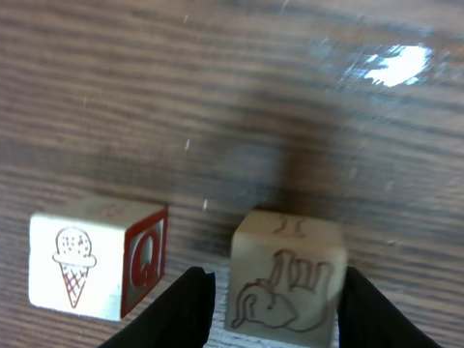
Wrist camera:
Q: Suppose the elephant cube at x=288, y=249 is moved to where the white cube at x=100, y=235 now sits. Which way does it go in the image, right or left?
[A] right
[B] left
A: B
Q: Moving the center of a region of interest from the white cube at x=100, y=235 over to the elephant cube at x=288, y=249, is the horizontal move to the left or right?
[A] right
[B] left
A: A
